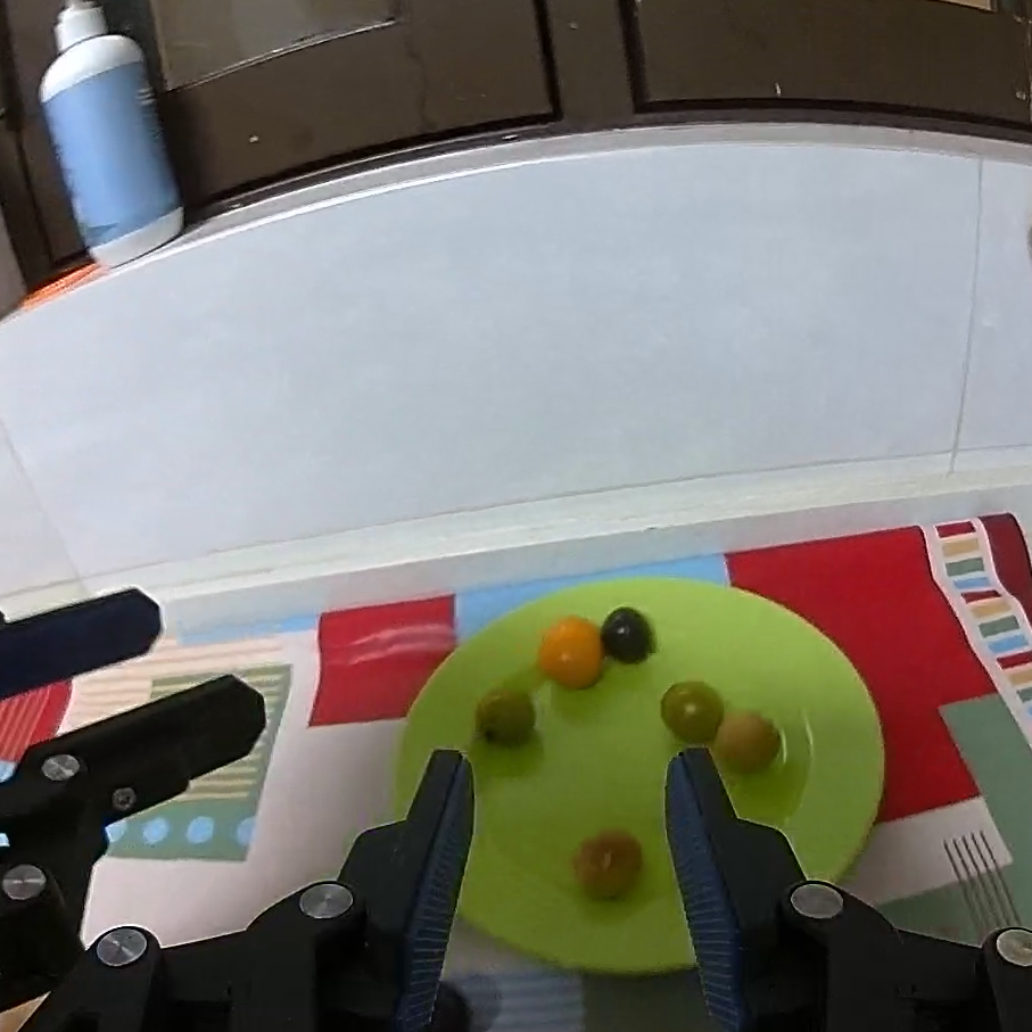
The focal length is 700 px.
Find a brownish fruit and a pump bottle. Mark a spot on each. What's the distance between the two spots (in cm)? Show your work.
Brownish fruit: pixel (607, 864), depth: about 25.0 cm
Pump bottle: pixel (109, 128), depth: about 24.5 cm
Offset in the image plane: about 42.2 cm
Depth offset = 25.0 - 24.5 = 0.5 cm
Distance = sqrt(offset in the image plane^2 + depth offset^2) = sqrt(42.2^2 + 0.5^2) = 42.2 cm
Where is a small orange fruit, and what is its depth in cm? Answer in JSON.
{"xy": [570, 651], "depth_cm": 34.4}
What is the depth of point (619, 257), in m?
0.313
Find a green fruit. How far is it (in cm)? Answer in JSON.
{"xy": [506, 716], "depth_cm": 32.0}
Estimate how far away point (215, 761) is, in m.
0.126
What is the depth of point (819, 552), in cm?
39.2
